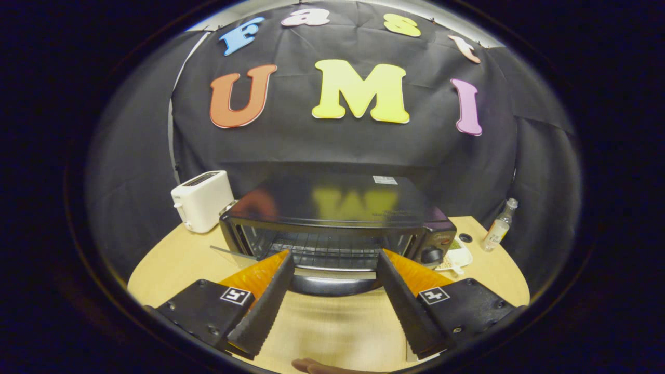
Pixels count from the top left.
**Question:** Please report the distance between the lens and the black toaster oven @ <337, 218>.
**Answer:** 204 mm

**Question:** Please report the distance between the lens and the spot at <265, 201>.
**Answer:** 237 mm

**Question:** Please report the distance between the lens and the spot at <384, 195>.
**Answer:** 275 mm

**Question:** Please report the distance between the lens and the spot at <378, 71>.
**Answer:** 452 mm

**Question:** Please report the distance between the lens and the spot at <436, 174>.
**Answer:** 579 mm

